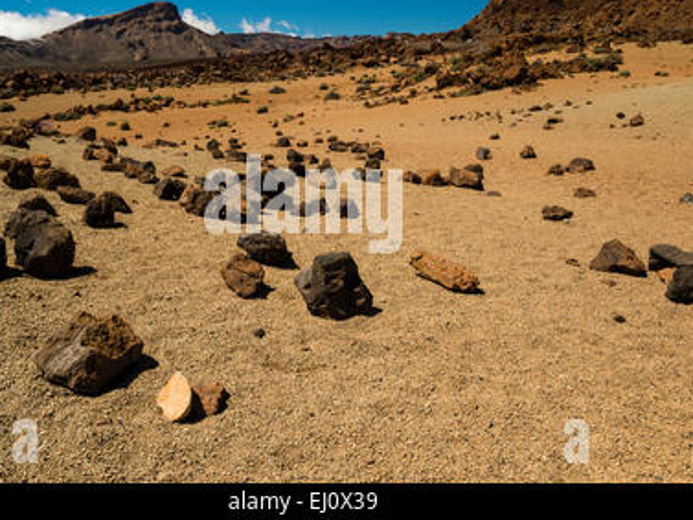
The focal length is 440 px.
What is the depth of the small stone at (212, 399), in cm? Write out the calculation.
Opposite edges: (193, 395), (228, 395)
Physical size ≈ 23.6 cm
Size in the image = 228 - 193 = 35 px
Depth = focal length * physical size / size in the image = 440 * 23.6 / 35 = 296.7 cm
